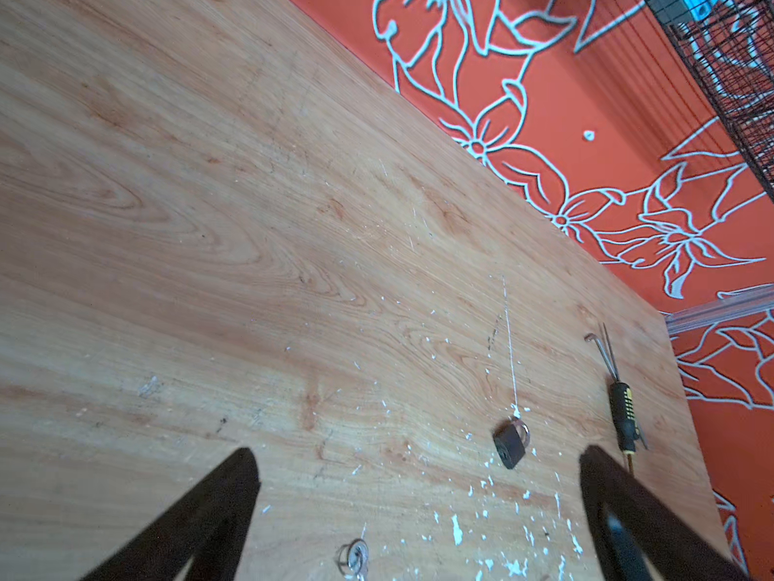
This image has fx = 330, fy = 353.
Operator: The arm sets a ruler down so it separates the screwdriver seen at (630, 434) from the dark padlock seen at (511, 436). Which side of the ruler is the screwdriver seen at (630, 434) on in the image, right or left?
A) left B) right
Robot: B) right
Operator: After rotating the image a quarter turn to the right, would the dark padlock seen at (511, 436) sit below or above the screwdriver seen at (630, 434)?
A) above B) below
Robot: A) above
